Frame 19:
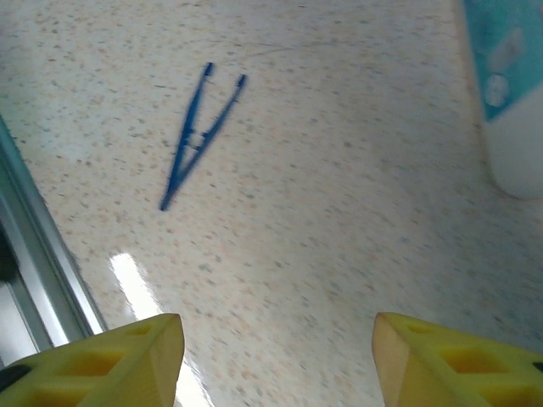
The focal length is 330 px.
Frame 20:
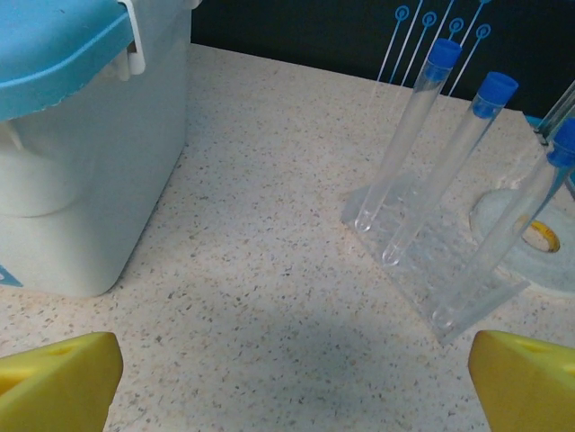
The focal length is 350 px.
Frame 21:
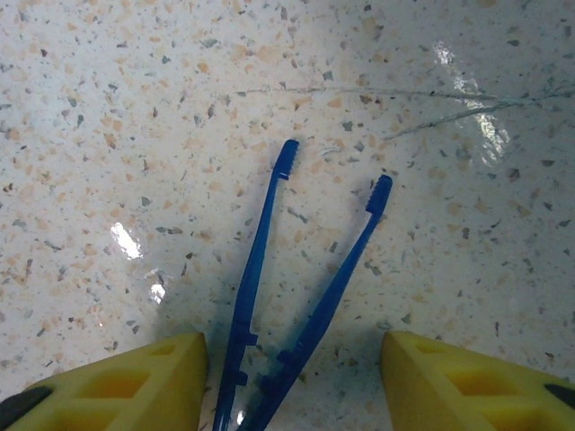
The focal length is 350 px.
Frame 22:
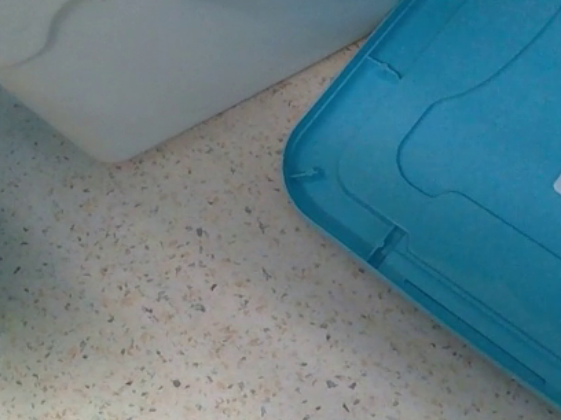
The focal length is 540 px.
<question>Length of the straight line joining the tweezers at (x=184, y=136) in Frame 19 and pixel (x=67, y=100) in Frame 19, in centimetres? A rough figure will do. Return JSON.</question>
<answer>{"answer_cm": 9}</answer>
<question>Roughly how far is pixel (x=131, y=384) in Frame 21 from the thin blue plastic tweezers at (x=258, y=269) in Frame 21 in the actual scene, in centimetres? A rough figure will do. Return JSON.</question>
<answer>{"answer_cm": 4}</answer>
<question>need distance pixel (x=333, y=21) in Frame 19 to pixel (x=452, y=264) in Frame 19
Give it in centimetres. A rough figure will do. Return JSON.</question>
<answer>{"answer_cm": 19}</answer>
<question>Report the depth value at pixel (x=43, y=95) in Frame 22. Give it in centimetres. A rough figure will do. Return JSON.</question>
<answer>{"answer_cm": 21}</answer>
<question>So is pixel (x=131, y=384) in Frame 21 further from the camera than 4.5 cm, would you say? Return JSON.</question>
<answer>{"answer": true}</answer>
